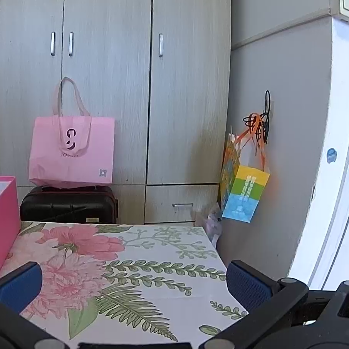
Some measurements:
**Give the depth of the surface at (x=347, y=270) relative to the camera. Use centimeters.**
approx. 74.7 centimeters

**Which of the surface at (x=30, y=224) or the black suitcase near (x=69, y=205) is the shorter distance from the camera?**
the surface at (x=30, y=224)

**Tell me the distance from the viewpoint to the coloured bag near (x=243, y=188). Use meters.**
approx. 0.875 meters

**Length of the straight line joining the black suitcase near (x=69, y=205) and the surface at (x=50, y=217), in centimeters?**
approx. 8.5 centimeters

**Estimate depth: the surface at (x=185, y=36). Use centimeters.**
approx. 110.1 centimeters

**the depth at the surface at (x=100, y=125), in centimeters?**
approx. 103.3 centimeters

